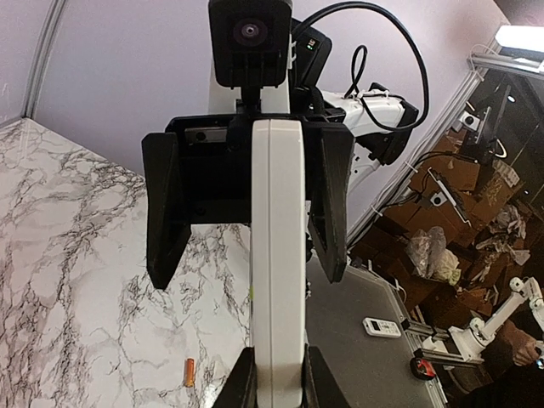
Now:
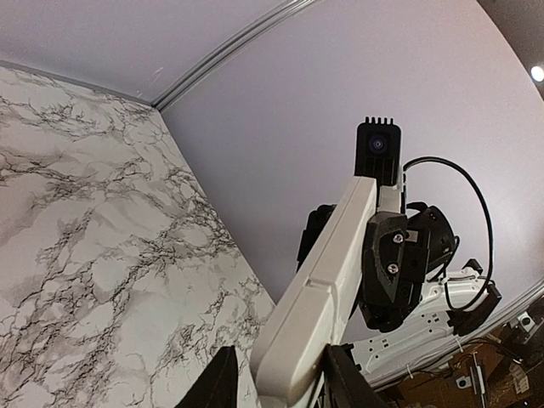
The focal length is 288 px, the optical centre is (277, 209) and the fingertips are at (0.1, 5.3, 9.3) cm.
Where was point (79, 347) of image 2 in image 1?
[52, 351]
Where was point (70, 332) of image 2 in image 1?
[40, 345]
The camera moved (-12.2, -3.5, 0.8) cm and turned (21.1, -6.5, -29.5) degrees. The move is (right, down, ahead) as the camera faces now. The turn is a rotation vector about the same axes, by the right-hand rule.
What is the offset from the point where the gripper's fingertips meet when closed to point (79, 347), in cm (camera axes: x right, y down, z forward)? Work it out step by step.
Same point in image 1: (52, 351)
Lens distortion: too large to triangulate
Estimated depth ≈ 22.3 cm
Right of the camera ≈ -20.3 cm
Down from the camera ≈ 14.1 cm
From the fingertips = (right, down, depth) − fingertips = (-20.3, 14.1, 22.3) − (0.1, 5.3, 9.3) = (-20.4, 8.8, 13.0) cm
Between the fingers? no
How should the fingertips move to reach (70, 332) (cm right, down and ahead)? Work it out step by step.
Same point in image 1: (40, 345)
Lens distortion: too large to triangulate
Estimated depth ≈ 22.3 cm
Right of the camera ≈ -21.1 cm
Down from the camera ≈ 12.6 cm
From the fingertips = (right, down, depth) − fingertips = (-21.1, 12.6, 22.3) − (0.1, 5.3, 9.3) = (-21.2, 7.3, 13.0) cm
Between the fingers? no
